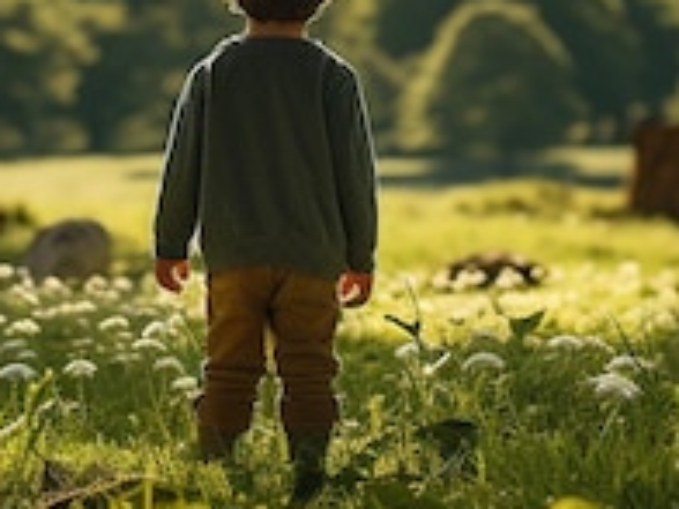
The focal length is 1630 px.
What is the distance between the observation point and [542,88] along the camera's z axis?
70.1 m

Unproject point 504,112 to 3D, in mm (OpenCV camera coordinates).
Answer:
(6930, -6005, 68829)

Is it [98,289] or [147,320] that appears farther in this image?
[98,289]

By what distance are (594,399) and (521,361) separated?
84 centimetres

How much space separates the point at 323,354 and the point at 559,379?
1.66m

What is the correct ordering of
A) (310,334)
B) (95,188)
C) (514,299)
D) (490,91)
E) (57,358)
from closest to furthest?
(310,334)
(57,358)
(514,299)
(95,188)
(490,91)

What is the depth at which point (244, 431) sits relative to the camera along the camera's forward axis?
22.4 feet

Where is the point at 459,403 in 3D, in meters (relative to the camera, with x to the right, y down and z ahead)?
(0.52, 0.64, 7.14)

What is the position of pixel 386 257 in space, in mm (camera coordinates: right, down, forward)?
(561, 35, 19785)

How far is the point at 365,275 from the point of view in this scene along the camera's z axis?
669 centimetres

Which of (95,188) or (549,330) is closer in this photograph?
(549,330)

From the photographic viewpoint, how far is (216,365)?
267 inches

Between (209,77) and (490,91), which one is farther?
(490,91)

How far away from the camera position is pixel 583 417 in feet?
24.1

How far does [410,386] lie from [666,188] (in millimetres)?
22439

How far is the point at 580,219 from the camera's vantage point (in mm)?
28827

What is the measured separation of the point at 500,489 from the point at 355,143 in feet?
5.07

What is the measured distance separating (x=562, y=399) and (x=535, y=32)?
65.8 m

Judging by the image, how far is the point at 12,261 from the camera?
17.3 meters

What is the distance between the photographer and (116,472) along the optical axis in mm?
6118

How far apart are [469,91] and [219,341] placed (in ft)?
208

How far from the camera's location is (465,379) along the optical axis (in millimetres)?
7977

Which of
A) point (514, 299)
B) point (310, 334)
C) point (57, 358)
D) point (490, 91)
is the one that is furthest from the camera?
point (490, 91)
